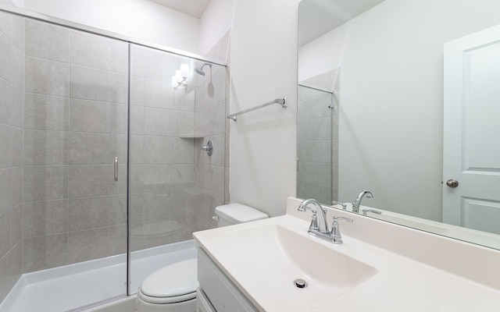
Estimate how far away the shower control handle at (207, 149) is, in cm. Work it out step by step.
Opposite edges: (202, 146), (211, 155)
Real span ≈ 12.4 cm
Span in the image = √((211 - 202)² + (155 - 146)²) = 13 px
Focal length ≈ 210 px
Distance = focal length · real span / span in the image = 210 · 12.4 / 13 = 200.3 cm
